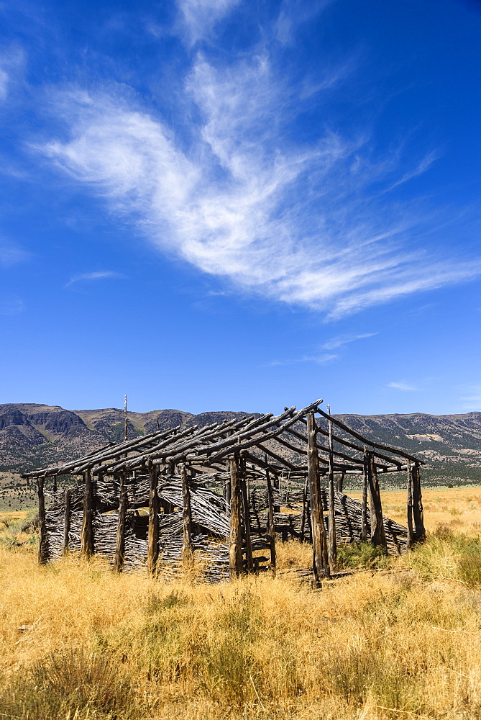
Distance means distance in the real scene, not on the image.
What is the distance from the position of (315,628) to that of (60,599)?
4963mm

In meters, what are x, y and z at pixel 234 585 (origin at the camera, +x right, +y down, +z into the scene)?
(-0.15, 5.32, 9.88)

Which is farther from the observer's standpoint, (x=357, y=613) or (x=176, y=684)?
(x=357, y=613)

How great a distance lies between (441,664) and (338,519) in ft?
42.2

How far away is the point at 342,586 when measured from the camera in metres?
10.0

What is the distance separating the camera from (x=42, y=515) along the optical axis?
15.5 m

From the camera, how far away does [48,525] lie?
16797 mm

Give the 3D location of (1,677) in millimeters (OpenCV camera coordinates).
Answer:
(-2901, 3849, 5070)

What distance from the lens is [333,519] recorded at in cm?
1444

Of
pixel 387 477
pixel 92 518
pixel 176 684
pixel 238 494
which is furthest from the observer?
pixel 387 477

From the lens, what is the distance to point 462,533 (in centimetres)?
1712

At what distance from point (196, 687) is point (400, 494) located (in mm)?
50486

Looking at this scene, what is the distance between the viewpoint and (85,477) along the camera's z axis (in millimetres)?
14242

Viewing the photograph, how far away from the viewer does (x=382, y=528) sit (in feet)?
48.6

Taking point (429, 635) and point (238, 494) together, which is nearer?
point (429, 635)

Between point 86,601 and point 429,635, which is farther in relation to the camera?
point 86,601

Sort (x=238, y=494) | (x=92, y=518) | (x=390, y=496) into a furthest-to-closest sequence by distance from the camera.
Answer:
(x=390, y=496) > (x=92, y=518) > (x=238, y=494)

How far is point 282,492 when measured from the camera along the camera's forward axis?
67.6 feet

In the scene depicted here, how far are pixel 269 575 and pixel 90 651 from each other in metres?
6.55

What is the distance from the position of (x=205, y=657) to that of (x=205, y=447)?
6.08m

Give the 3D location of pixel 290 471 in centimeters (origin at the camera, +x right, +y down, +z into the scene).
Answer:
(189, 424, 1593)

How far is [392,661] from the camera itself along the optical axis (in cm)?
511

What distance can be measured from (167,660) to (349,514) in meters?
13.3
